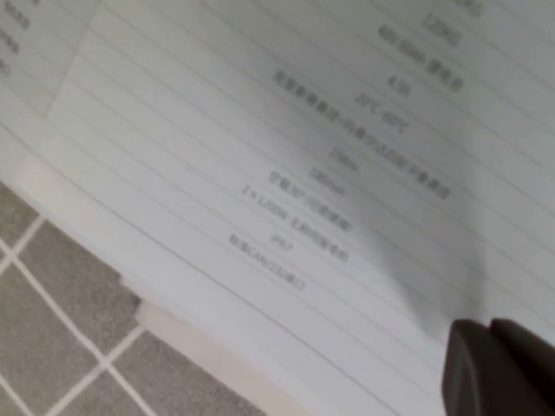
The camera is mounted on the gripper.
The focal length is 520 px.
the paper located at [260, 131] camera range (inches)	5.0
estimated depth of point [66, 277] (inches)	7.0
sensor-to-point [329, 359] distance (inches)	5.4
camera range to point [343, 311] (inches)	5.2
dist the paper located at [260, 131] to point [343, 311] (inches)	1.9
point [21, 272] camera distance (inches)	7.2
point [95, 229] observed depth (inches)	5.7
